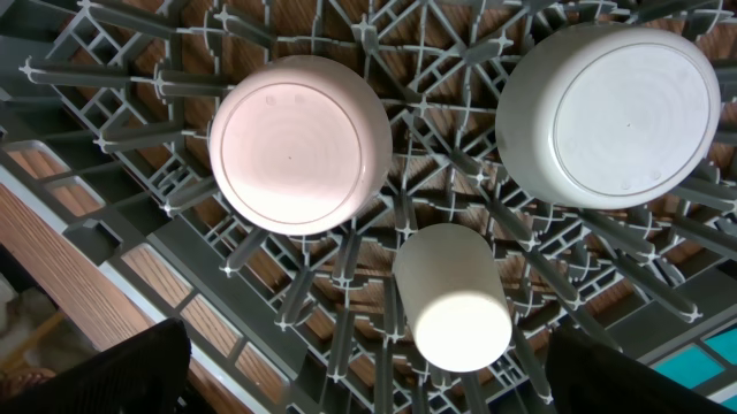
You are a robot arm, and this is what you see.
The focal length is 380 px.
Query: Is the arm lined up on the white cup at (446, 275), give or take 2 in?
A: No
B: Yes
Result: A: No
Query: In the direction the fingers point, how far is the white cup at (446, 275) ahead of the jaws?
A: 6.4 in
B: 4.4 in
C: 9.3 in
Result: B: 4.4 in
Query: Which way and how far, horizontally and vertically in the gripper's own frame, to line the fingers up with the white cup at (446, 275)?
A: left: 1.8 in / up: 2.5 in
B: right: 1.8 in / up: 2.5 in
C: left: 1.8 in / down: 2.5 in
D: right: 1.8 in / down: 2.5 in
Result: D: right: 1.8 in / down: 2.5 in
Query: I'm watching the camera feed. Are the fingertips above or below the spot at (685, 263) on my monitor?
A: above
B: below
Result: B: below
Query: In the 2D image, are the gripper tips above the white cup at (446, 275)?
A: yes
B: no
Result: B: no
